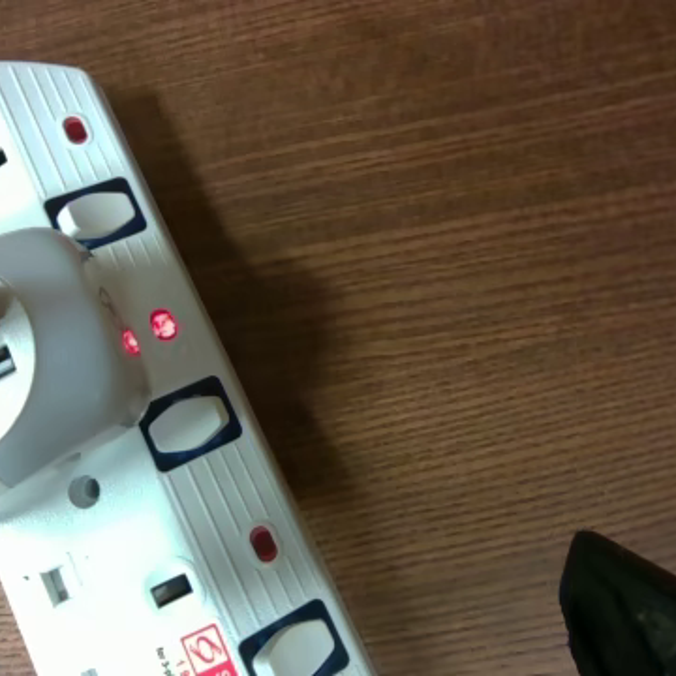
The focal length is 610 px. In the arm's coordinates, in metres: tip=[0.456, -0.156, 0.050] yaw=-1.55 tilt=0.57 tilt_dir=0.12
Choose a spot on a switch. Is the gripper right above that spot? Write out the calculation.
Switch: at (310, 648)
Going straight down, the gripper lands at: (282, 519)
Error right in the picture ≈ 0.006 m
Error up in the picture ≈ -0.026 m
Picture right, in the arm's axes = (cos(yaw), sin(yaw)) = (cos(-1.55), sin(-1.55)) = (0.021, -1.000)
Picture up, in the arm's axes = (-sin(yaw), cos(yaw)) = (1.000, 0.021)
Move = error right × picture right + error up × picture up = 0.006 × (0.021, -1.000) + (-0.026) × (1.000, 0.021) = (-0.026, -0.007) m
New position = tip + move = (0.456, -0.156) + (-0.026, -0.007) = (0.430, -0.163) m
Length of the move = √((-0.026)² + (-0.007)²) = 0.027 m
Lined up (within 0.02 m)? 0.027 ≥ 0.02, so no
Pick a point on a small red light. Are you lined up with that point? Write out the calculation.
Small red light: at (74, 124)
Going straight down, the gripper lands at: (282, 519)
Error right in the picture ≈ -0.052 m
Error up in the picture ≈ 0.094 m
Picture right, in the arm's axes = (cos(yaw), sin(yaw)) = (cos(-1.55), sin(-1.55)) = (0.021, -1.000)
Picture up, in the arm's axes = (-sin(yaw), cos(yaw)) = (1.000, 0.021)
Move = error right × picture right + error up × picture up = -0.052 × (0.021, -1.000) + 0.094 × (1.000, 0.021) = (0.093, 0.054) m
New position = tip + move = (0.456, -0.156) + (0.093, 0.054) = (0.549, -0.102) m
Length of the move = √(0.093² + 0.054²) = 0.108 m
Lined up (within 0.02 m)? 0.108 ≥ 0.02, so no
